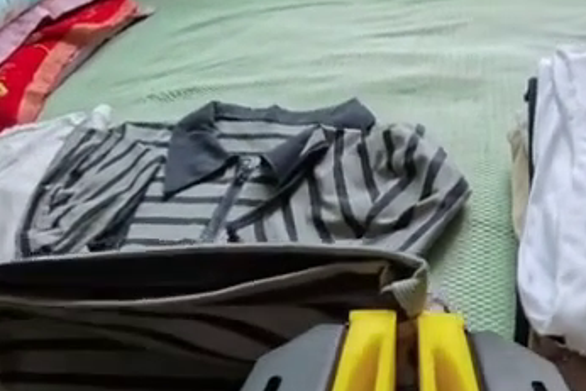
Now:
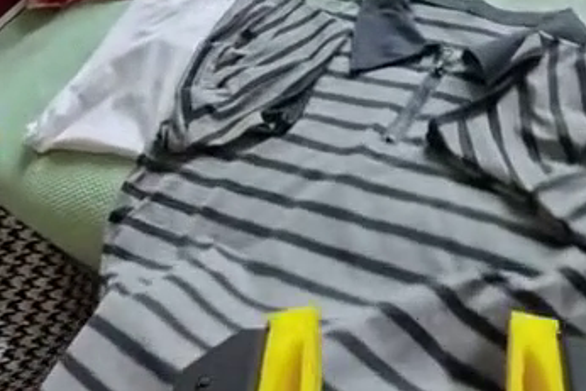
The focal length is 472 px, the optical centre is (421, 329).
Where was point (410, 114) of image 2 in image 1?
[216, 224]
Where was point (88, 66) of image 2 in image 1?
out of view
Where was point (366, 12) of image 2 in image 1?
[177, 137]
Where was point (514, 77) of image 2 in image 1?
[302, 171]
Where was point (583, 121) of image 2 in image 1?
[365, 197]
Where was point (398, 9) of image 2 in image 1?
[205, 129]
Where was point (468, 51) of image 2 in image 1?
[263, 157]
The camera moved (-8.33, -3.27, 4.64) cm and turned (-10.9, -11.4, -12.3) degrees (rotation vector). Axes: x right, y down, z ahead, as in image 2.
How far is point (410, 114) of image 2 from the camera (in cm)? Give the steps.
In image 1: (216, 224)
Lens distortion: too large to triangulate
Estimated depth ≈ 46.4 cm
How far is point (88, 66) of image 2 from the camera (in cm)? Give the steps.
In image 1: out of view, so can't triangulate
Estimated depth ≈ 54.4 cm
